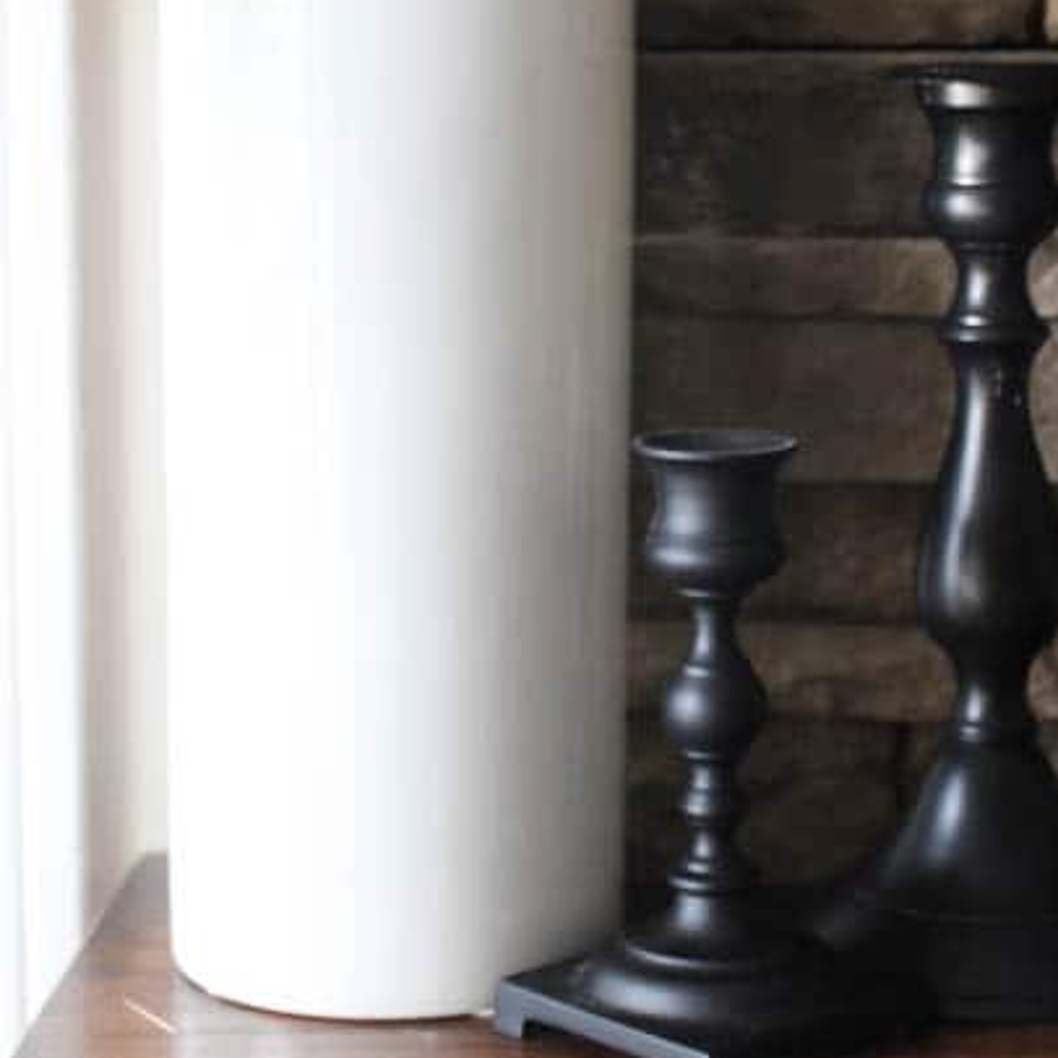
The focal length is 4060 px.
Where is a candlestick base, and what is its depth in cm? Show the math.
Pixel: (717, 1015)
Edge pixels: (499, 1009), (926, 1020)
Span in pixels = √((926 - 499)² + (1020 - 1009)²) = 427 px
True span ≈ 11.1 cm
Distance from the camera = focal length · true span / span in pixels = 4060 · 11.1 / 427 = 105.5 cm
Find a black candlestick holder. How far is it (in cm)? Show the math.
Pixel: (994, 616)
Edge pixels: (986, 69), (1009, 1022)
Span in pixels = √((1009 - 986)² + (1022 - 69)²) = 953 px
True span ≈ 26.4 cm
Distance from the camera = focal length · true span / span in pixels = 4060 · 26.4 / 953 = 112.5 cm
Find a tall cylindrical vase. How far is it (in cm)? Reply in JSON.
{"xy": [394, 454], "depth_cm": 107.1}
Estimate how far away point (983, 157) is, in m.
1.121
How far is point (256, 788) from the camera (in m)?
1.091
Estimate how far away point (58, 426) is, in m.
1.226
